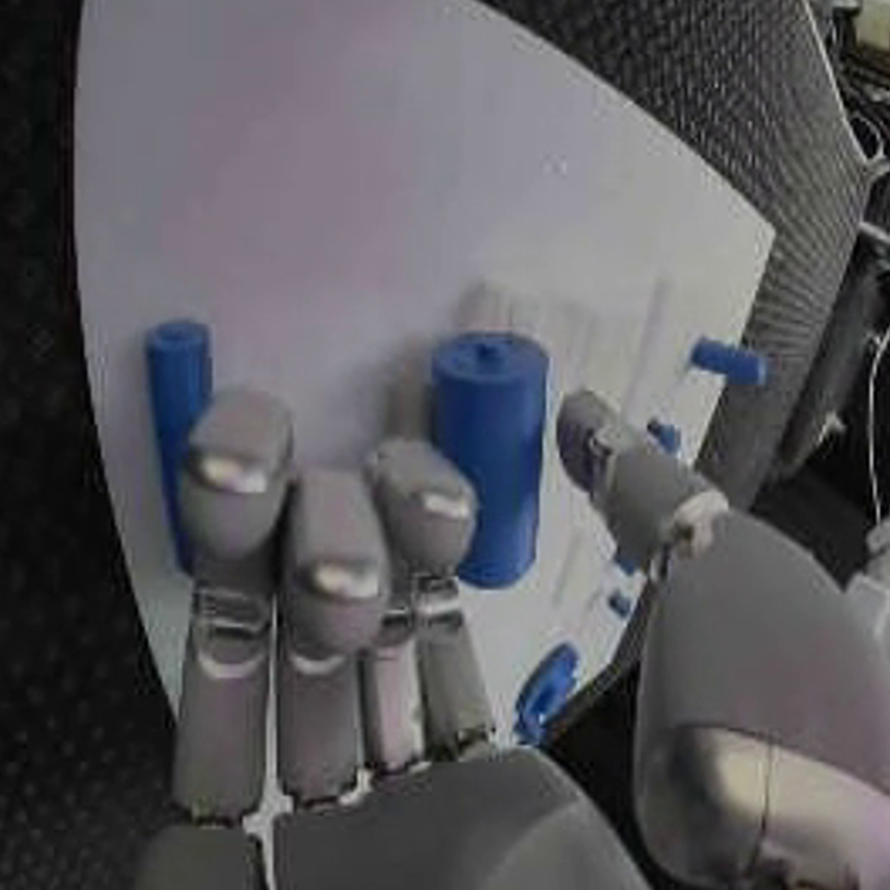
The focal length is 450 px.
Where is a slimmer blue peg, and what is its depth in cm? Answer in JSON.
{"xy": [176, 389], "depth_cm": 7.9}
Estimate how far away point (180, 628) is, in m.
0.119
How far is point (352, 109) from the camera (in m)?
0.092
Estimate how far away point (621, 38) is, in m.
0.133
